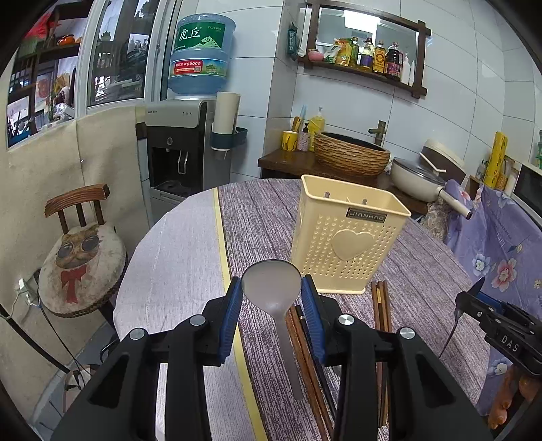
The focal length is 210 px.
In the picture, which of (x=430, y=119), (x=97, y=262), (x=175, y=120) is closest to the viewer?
(x=97, y=262)

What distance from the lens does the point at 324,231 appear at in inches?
9.27

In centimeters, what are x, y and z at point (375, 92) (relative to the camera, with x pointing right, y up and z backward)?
(59.3, 77.3, -89.6)

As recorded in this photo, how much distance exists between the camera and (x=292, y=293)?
4.63 inches

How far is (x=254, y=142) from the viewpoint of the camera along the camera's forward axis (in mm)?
906

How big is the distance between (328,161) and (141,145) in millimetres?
845

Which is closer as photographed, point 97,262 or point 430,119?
point 97,262

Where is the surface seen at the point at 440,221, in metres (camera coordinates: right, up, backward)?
(0.746, 0.031, -0.692)

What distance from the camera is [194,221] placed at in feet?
1.324

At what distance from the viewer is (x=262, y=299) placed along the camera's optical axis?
0.116m

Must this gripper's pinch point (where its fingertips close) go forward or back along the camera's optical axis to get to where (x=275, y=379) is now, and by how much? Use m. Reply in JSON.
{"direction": "forward", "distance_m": 0.052}

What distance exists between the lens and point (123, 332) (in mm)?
187

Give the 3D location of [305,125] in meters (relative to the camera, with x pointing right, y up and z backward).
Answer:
(0.184, 0.562, -1.029)

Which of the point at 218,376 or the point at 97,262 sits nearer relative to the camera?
the point at 218,376

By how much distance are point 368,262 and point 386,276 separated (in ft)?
0.391

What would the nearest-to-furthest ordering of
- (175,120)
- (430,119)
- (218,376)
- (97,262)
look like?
(218,376) → (97,262) → (175,120) → (430,119)

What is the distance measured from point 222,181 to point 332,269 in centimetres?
81.3

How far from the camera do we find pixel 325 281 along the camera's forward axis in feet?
0.943

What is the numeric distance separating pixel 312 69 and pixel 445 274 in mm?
1212

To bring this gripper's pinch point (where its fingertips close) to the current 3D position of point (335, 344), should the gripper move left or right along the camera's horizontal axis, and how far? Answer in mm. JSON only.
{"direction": "right", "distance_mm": 24}

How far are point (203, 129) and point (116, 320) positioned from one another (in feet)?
2.249

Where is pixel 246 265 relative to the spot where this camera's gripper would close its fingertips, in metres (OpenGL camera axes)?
(-0.040, -0.025, -0.194)

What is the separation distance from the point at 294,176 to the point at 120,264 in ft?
2.432

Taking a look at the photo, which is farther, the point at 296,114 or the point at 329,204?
the point at 296,114

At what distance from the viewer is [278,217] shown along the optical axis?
18.18 inches

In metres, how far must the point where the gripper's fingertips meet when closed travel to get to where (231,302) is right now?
0.042

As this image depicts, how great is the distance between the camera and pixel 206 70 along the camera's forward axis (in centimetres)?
60.1
